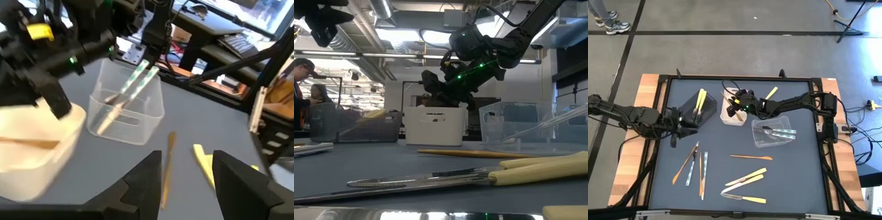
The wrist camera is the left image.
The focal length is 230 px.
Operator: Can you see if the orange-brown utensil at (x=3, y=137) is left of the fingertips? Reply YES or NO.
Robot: YES.
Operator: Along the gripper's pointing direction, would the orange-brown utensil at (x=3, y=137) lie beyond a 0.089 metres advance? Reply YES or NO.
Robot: YES.
